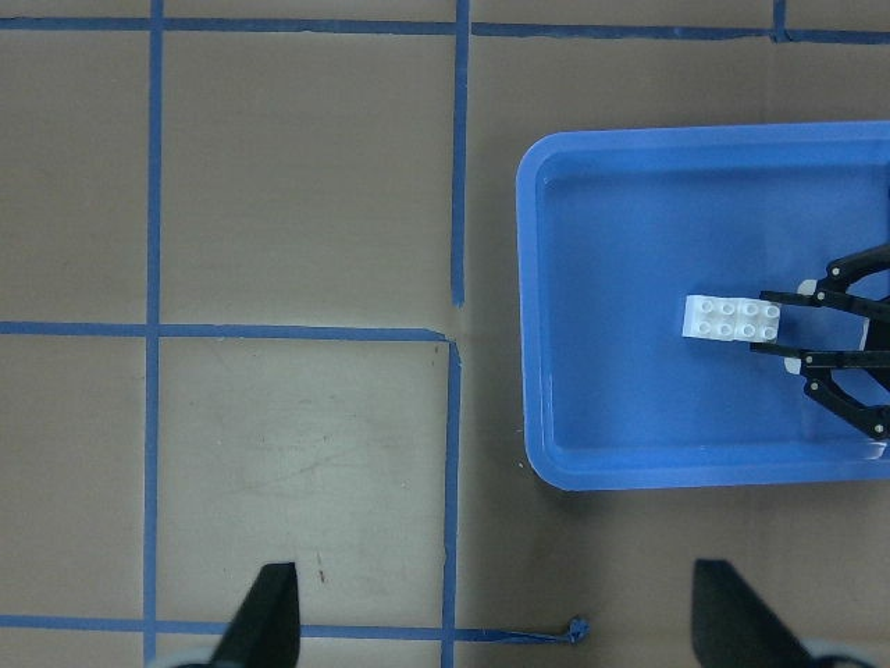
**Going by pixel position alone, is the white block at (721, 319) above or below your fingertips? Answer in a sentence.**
The white block at (721, 319) appears above the fingertips in the frame.

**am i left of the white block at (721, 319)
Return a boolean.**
true

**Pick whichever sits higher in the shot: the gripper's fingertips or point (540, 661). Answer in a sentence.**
In the shot, the gripper's fingertips appear higher than point (540, 661).

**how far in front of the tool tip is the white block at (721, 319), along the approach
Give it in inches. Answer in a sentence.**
The forward offset of the white block at (721, 319) from the gripper's fingertips along the gripper's axis is 13.0 inches.

